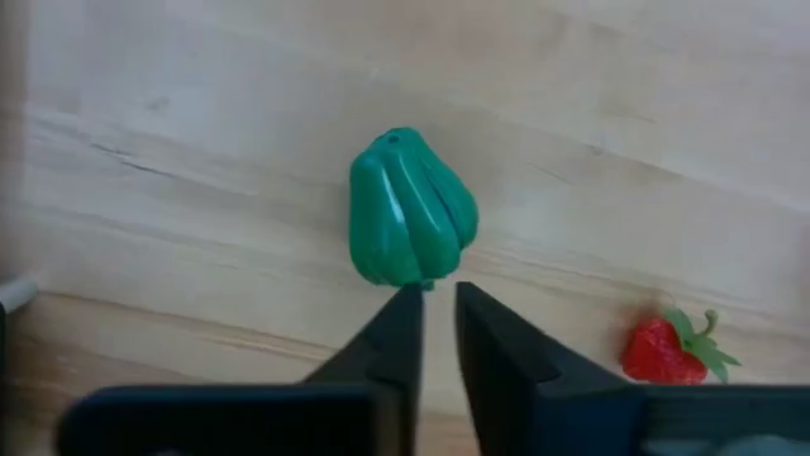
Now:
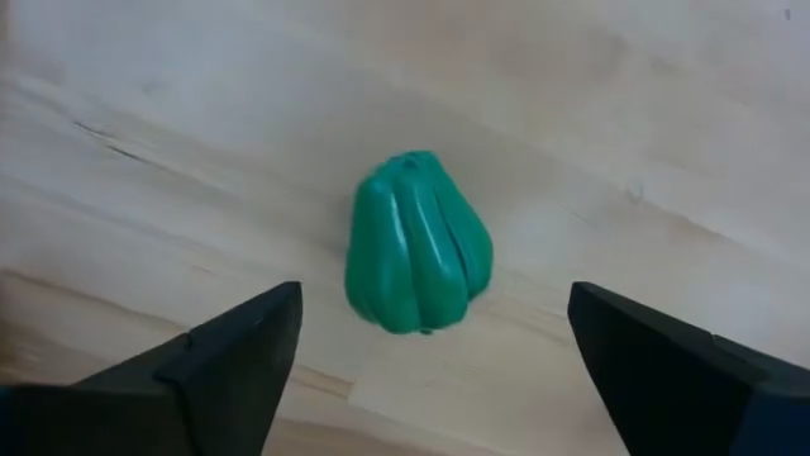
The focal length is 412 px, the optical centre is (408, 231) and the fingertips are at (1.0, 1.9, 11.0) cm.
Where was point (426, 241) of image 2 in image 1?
[416, 203]
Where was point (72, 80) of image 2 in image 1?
[86, 107]
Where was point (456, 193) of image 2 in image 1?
[438, 160]
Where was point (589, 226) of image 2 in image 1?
[560, 181]
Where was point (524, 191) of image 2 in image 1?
[500, 158]
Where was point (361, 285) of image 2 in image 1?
[364, 249]
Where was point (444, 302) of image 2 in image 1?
[440, 255]
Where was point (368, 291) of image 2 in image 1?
[371, 253]
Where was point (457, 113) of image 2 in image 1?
[430, 95]
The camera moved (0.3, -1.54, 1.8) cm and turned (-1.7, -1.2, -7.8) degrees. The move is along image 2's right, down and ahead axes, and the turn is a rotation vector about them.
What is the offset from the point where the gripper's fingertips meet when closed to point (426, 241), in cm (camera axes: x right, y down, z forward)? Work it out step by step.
In image 1: (416, 203)
Lens distortion: small
With the camera's turn undone = (416, 203) rotated by (1.7, 1.2, 7.8) degrees = (429, 193)
Parallax in y = 193 - 241 = -48 px
Pixels from centre = 193 - 231 = -38 px
Depth = (focal length · move down - pixels from centre · move ahead) / parallax = (412 · (-1.54) - (-38) · 1.8) / (-48) = (-634.48 - (-68.4)) / (-48) = -566.08 / (-48) = 11.8 cm
Right of the camera = (x - centre x) · depth / focal length = (426 - 408) · 11.8 / 412 = 0.5 cm
Down from the camera = (y - centre y) · depth / focal length = (241 - 231) · 11.8 / 412 = 0.3 cm
Offset = (right, down, depth) - fingertips = (0.5, 0.3, 11.8) - (1.0, 1.9, 11.0) = (-0.5, -1.6, 0.8) cm
Is that point where the fingertips would close? maybe
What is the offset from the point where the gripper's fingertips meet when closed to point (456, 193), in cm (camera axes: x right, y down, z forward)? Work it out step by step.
In image 1: (438, 160)
Lens distortion: small
With the camera's turn undone = (438, 160) rotated by (1.7, 1.2, 7.8) degrees = (457, 153)
Parallax in y = 153 - 193 = -40 px
Pixels from centre = 153 - 231 = -78 px
Depth = (focal length · move down - pixels from centre · move ahead) / parallax = (412 · (-1.54) - (-78) · 1.8) / (-40) = (-634.48 - (-140.4)) / (-40) = -494.08 / (-40) = 12.4 cm
Right of the camera = (x - centre x) · depth / focal length = (456 - 408) · 12.4 / 412 = 1.4 cm
Down from the camera = (y - centre y) · depth / focal length = (193 - 231) · 12.4 / 412 = -1.1 cm
Offset = (right, down, depth) - fingertips = (1.4, -1.1, 12.4) - (1.0, 1.9, 11.0) = (0.4, -3.0, 1.4) cm
Is that point where the fingertips would close? no
